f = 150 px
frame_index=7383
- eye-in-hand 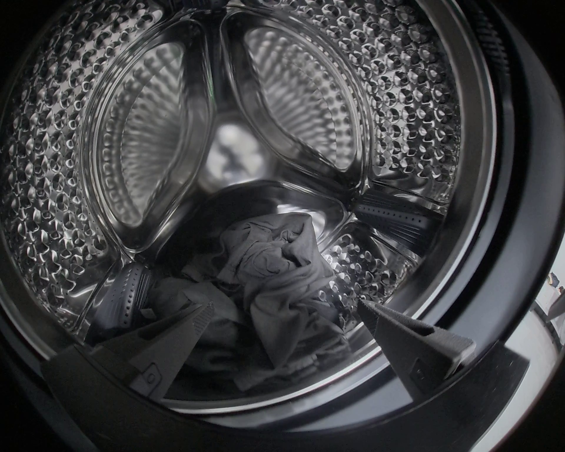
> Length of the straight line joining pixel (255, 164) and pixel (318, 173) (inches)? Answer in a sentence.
I get 4.4 inches.
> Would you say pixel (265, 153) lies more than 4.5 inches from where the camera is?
Yes
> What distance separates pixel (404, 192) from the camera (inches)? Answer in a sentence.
It's about 8.0 inches away.
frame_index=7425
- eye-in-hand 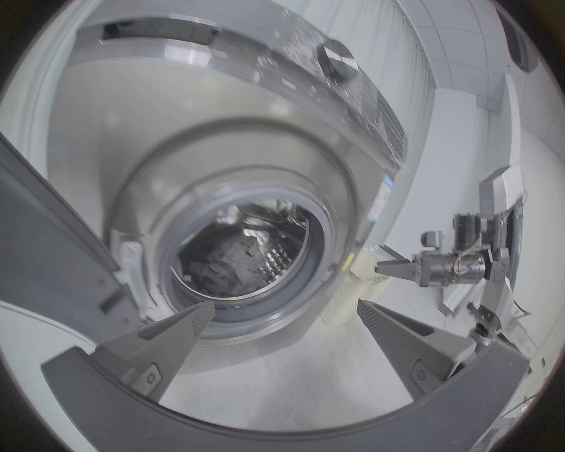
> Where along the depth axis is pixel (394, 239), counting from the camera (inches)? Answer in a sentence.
Its depth is about 80.2 inches.
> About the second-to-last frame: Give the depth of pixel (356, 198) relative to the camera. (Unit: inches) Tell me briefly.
11.6 inches from the camera.
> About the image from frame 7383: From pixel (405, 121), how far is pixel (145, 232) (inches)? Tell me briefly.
17.4 inches
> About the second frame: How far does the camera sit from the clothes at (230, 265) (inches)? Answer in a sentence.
It's roughly 16.9 inches from the lens.
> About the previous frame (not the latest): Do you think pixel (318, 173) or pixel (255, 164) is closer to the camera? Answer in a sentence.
It looks like pixel (255, 164) is nearer.
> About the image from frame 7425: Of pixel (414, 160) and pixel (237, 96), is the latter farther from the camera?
No
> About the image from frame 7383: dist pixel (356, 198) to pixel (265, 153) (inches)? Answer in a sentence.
It's about 8.2 inches.
